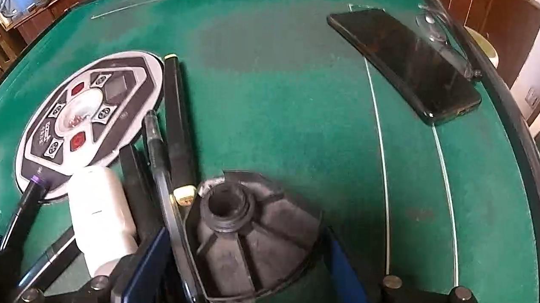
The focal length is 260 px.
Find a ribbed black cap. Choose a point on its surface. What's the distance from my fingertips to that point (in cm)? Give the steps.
Where the fingertips would meet: pixel (249, 231), depth ~ 12.9 cm
Ribbed black cap: pixel (248, 234), depth ~ 11.3 cm
Forward = object depth - fingertip depth = 11.3 - 12.9 = -1.6 cm
Right of the fingertips ~ 0.0 cm
Down from the fingertips ~ -0.3 cm
Distance = sqrt(forward**2 + right**2 + down**2) = sqrt((-1.6)**2 + 0.0**2 + (-0.3)**2) = 1.6 cm
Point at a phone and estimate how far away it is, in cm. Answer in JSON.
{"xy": [405, 65], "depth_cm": 17.9}
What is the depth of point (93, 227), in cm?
11.2
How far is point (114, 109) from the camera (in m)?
0.21
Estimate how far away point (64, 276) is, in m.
0.13
